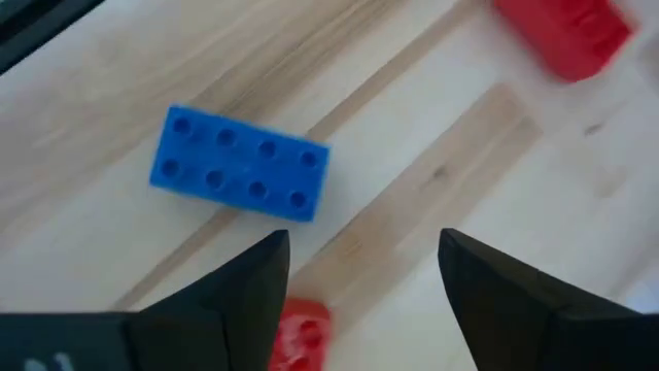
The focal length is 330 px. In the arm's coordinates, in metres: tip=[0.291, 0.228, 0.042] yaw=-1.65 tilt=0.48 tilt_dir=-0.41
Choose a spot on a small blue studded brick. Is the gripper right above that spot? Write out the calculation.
Small blue studded brick: at (230, 163)
Spot straight below the gripper: (340, 234)
Gap right in the image ≈ -0.045 m
Gap up in the image ≈ 0.028 m
Image right, in the arm's axes = (cos(yaw), sin(yaw)) = (cos(-1.65), sin(-1.65)) = (-0.079, -0.997)
Image up, in the arm's axes = (-sin(yaw), cos(yaw)) = (0.997, -0.079)
Move = gap right * image right + gap up * image up = -0.045 * (-0.079, -0.997) + 0.028 * (0.997, -0.079) = (0.031, 0.043) m
Target = tip + move = (0.291, 0.228) + (0.031, 0.043) = (0.322, 0.271) m
Length of the move = sqrt(0.031^2 + 0.043^2) = 0.053 m
Lined up (within 0.02 m)? 0.053 >= 0.02, so no
